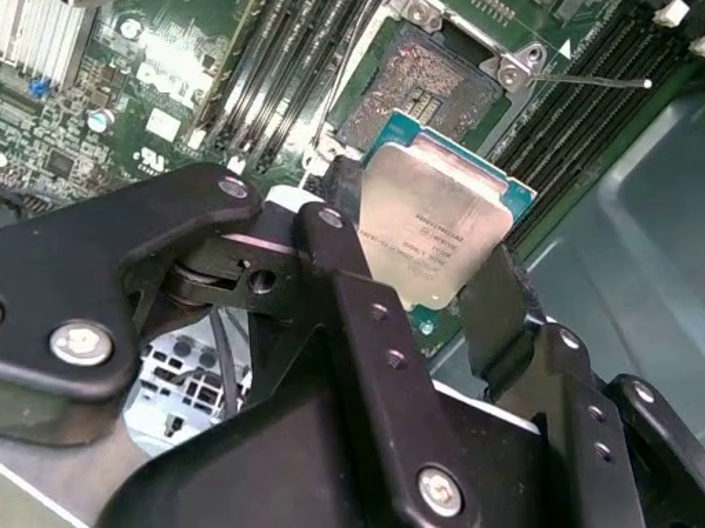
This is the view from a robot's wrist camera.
How much more remote from the camera is the open socket near [425, 69] than the cpu near [439, 214]? Roughly is fine.
87 millimetres.
Is pixel [61, 214] nearer the camera than pixel [335, 37], or is it the reverse?
Pixel [61, 214].
Guess how far pixel [293, 261] is from the lens. Roughly is fine.
104 millimetres.
Could you check if pixel [678, 458] is closer to the camera than 40 millimetres?
No.
What's the depth to pixel [644, 93]? Roughly is fine.
231 millimetres.
depth of pixel [472, 144]
Roughly is fine.
248 millimetres.
Is pixel [51, 232] less than 150 millimetres out from the lens?
Yes.
